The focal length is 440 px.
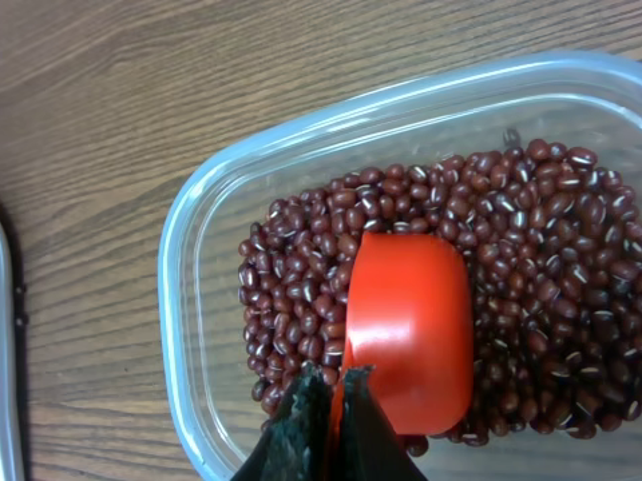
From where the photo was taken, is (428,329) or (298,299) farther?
(298,299)

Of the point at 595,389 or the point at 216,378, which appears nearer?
the point at 595,389

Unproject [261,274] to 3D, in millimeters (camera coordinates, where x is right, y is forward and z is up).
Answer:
(-22, 162, -13)

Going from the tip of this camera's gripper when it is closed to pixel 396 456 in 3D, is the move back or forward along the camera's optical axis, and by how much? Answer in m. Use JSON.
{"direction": "back", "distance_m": 0.035}

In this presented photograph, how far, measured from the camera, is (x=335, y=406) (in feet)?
0.259

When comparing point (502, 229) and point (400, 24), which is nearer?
point (502, 229)

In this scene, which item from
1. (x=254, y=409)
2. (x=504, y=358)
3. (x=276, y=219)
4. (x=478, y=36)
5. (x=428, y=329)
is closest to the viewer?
(x=428, y=329)

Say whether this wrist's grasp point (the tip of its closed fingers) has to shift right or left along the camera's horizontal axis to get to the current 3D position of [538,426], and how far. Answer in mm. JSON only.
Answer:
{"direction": "right", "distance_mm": 61}

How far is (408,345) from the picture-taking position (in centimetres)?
11.4

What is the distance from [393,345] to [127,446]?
19.6 cm

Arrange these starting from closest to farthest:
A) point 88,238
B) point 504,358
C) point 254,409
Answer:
point 504,358
point 254,409
point 88,238

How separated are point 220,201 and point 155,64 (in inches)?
6.12

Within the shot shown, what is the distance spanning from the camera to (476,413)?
13.6 cm

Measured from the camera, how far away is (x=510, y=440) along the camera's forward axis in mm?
164

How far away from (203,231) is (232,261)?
0.074m

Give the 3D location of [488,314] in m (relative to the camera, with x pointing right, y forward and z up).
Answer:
(0.055, 0.141, -0.024)

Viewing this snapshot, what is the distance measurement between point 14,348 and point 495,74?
1.020 ft

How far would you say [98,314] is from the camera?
25.8 cm

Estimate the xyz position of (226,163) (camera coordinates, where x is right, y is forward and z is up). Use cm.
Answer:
(-2.9, 13.6, 2.4)

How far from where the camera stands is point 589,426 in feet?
0.390

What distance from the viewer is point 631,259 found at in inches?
4.79

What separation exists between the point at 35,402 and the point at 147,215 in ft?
0.456

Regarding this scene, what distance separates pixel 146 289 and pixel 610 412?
8.64 inches

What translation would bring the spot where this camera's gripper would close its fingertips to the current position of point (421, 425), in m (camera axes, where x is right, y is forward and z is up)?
(0.024, 0.024, -0.017)

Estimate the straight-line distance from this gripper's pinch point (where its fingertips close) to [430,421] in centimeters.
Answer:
3.8

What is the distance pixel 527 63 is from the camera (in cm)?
10.3

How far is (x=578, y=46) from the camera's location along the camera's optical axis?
0.542 feet
